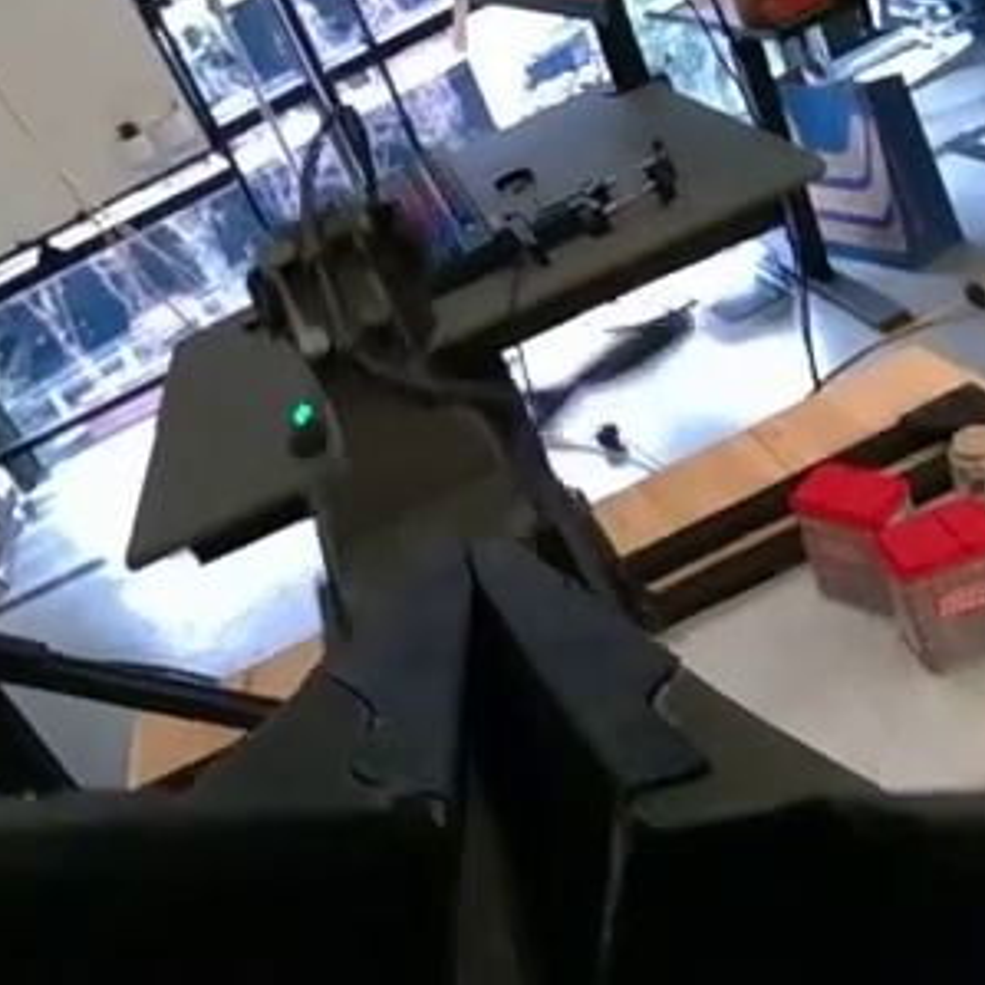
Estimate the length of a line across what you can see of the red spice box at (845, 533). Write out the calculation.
Actual size ~ 8.8 cm
Edges: (835, 596), (856, 469)
Size in the image = sqrt((856 - 835)**2 + (596 - 469)**2) = 129 px
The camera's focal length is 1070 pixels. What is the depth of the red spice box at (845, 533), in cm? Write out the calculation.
Distance = focal length * actual size / size in the image = 1070 * 8.8 / 129 = 73.0 cm
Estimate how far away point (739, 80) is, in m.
2.619
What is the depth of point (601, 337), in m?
3.079
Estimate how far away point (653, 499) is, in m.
0.899
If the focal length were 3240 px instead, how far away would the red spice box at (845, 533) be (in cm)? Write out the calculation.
Distance = focal length * actual size / size in the image = 3240 * 8.8 / 129 = 221.0 cm
